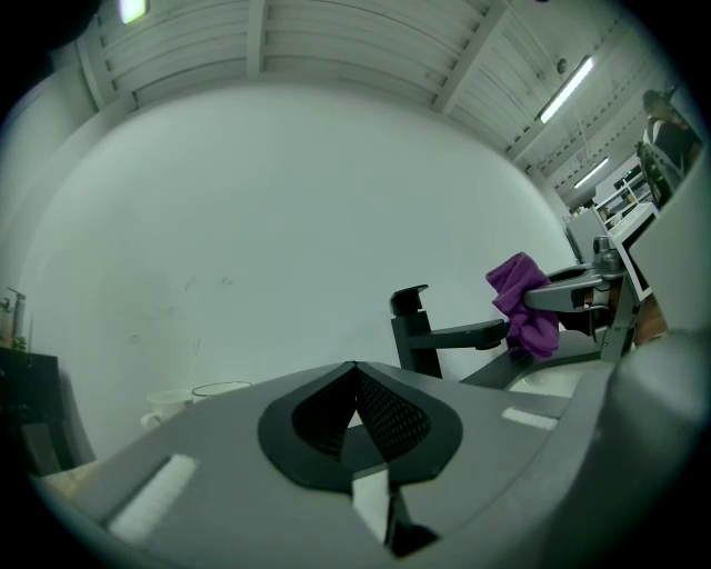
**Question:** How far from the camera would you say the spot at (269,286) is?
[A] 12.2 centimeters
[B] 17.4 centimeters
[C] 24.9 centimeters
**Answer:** [C]

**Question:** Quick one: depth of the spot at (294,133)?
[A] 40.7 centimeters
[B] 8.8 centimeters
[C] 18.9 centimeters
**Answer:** [A]

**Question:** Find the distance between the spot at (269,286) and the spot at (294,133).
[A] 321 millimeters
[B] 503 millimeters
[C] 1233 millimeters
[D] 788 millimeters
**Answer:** [B]

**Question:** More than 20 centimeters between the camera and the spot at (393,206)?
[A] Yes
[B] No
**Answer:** [A]

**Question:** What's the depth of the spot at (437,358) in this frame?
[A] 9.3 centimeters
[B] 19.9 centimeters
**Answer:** [B]

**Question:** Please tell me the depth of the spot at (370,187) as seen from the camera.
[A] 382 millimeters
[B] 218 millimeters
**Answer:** [A]

